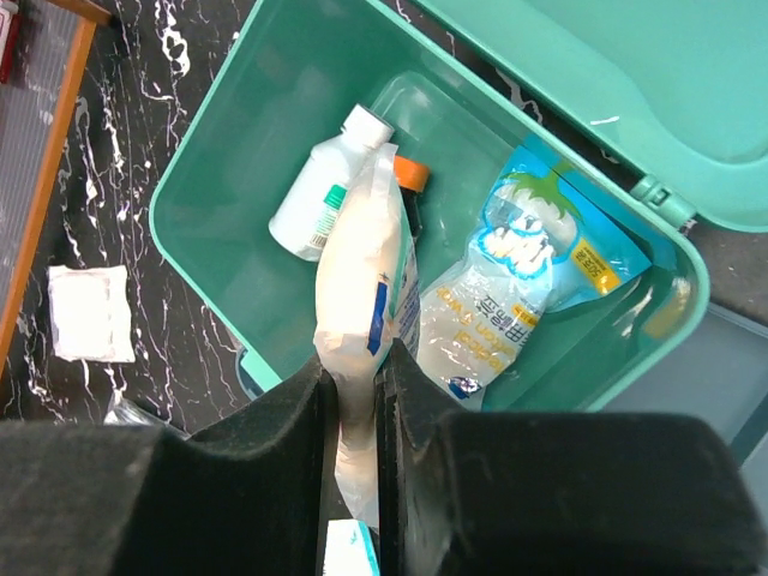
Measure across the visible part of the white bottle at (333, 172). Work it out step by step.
Actual size: about 9.9 cm
Endpoints: (288, 250), (369, 111)
Apparent size = sqrt((369 - 288)^2 + (250 - 111)^2) = 161 px
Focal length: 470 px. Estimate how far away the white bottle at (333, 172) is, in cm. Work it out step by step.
Distance = focal length * actual size / apparent size = 470 * 9.9 / 161 = 28.9 cm
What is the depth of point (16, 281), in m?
0.464
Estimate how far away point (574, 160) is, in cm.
15.9
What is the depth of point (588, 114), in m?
0.164
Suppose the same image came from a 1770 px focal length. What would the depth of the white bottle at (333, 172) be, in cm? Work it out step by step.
Distance = focal length * actual size / apparent size = 1770 * 9.9 / 161 = 108.8 cm
